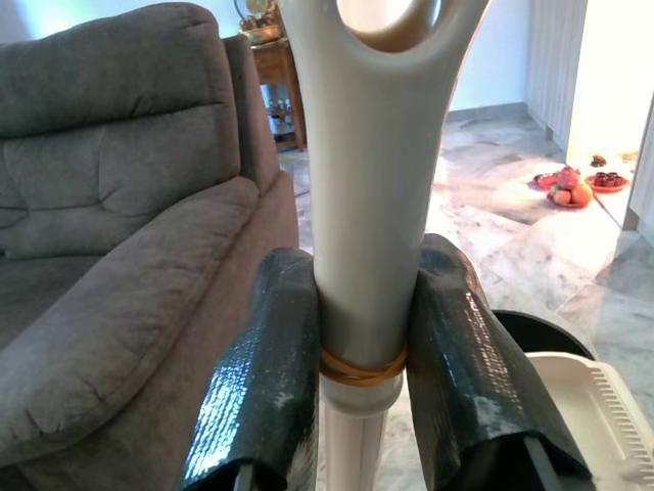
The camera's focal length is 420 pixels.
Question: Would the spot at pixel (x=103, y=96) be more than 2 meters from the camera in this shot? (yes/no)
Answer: no

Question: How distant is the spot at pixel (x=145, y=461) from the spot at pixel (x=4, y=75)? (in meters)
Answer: 0.929 meters

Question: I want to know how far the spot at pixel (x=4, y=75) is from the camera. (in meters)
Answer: 0.960 meters

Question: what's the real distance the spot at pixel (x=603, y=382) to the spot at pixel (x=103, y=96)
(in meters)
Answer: 1.074 meters

